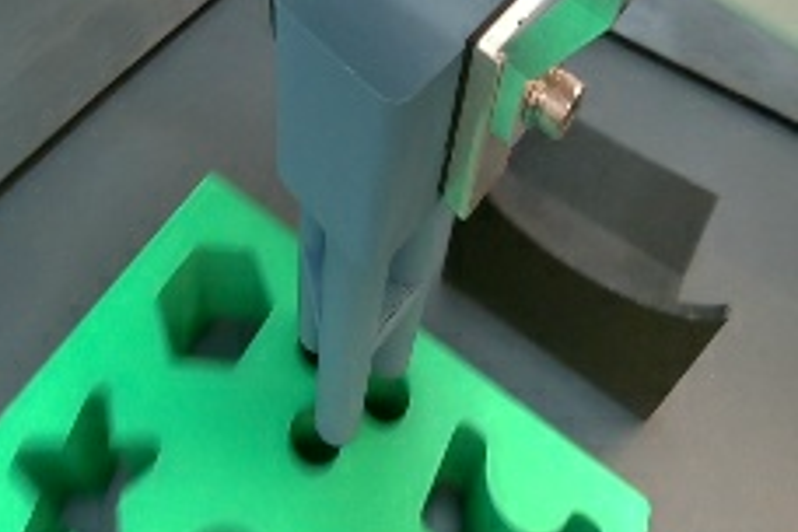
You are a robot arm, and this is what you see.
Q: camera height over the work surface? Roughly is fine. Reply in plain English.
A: The camera is at 263 millimetres.
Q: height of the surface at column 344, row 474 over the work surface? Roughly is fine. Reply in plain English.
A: Its height is 49 millimetres.
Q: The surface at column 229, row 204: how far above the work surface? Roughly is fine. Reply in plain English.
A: It's 49 millimetres up.
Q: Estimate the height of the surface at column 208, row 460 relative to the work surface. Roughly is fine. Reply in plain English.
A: Its height is 49 millimetres.
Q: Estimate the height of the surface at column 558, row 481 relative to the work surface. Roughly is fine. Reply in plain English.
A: Its height is 48 millimetres.
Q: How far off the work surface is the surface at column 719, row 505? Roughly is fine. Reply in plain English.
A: It's 0 millimetres up.
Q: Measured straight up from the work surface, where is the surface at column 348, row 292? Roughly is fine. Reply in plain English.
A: It's 130 millimetres up.
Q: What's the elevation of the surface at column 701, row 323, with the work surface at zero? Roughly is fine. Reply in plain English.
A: It's 65 millimetres up.
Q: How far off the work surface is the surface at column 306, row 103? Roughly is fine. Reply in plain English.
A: It's 173 millimetres up.
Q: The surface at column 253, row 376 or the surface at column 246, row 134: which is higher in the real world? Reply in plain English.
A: The surface at column 253, row 376 is higher.
